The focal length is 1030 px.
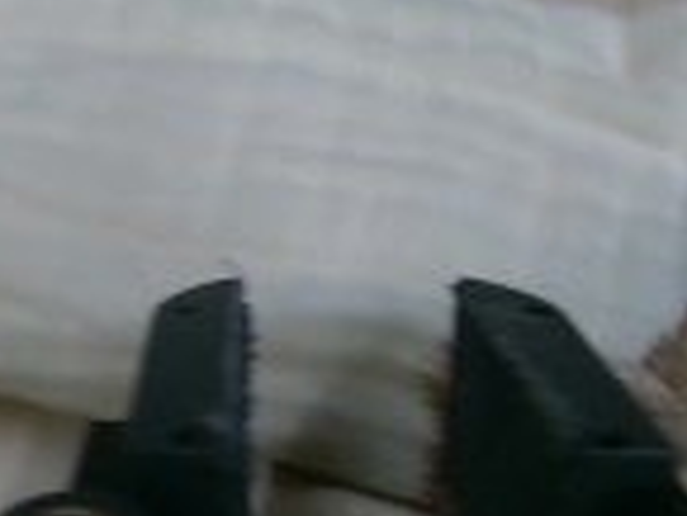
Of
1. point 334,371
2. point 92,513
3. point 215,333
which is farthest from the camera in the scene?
point 334,371

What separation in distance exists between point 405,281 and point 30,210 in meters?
0.044

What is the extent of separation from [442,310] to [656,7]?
0.078m

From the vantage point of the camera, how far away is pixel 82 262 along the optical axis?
0.114 meters

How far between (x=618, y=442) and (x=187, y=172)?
0.069m

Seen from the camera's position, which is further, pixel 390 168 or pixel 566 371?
pixel 390 168

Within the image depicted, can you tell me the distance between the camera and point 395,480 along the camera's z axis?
120 mm

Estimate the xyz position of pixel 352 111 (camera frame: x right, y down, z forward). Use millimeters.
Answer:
(1, -19, 136)

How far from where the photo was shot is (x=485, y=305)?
0.313ft

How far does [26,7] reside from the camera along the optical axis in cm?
14.1

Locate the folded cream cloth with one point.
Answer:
(40, 182)

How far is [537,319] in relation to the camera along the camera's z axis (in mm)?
93

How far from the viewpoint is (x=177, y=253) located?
118mm

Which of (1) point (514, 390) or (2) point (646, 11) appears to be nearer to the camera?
(1) point (514, 390)

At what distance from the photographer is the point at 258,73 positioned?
13.9cm

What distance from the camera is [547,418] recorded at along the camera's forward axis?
0.077 metres

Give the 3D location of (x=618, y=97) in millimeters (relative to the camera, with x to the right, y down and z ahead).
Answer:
(37, -22, 143)

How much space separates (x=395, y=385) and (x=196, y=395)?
0.037 meters
